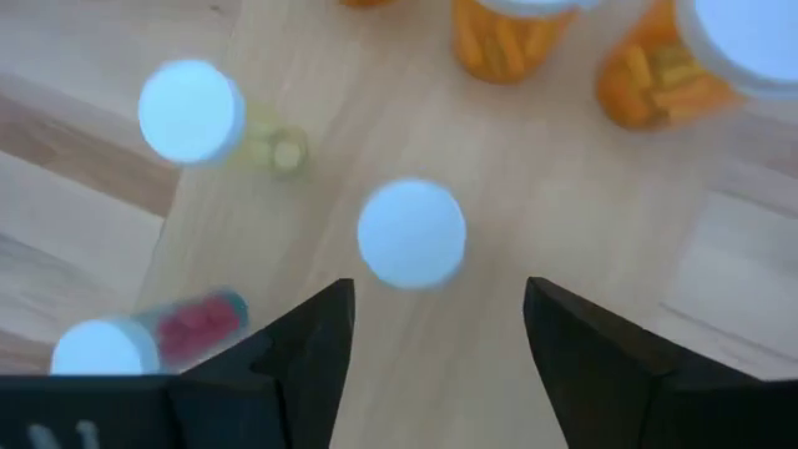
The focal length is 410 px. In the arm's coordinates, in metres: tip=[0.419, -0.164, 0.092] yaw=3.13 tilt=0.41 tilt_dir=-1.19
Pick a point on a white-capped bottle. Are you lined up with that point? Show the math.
White-capped bottle: pixel (412, 233)
Going straight down, the gripper lands at: (450, 274)
Error right in the picture: about -0.006 m
Error up in the picture: about 0.017 m
Picture right, in the arm's axes = (cos(yaw), sin(yaw)) = (cos(3.13), sin(3.13)) = (-1.000, 0.012)
Picture up, in the arm's axes = (-sin(yaw), cos(yaw)) = (-0.012, -1.000)
Move = error right * picture right + error up * picture up = -0.006 * (-1.000, 0.012) + 0.017 * (-0.012, -1.000) = (0.006, -0.017) m
Target = tip + move = (0.419, -0.164) + (0.006, -0.017) = (0.425, -0.181) m
Length of the move = sqrt(0.006^2 + (-0.017)^2) = 0.018 m
Lined up (within 0.02 m)? 0.018 < 0.02, so yes
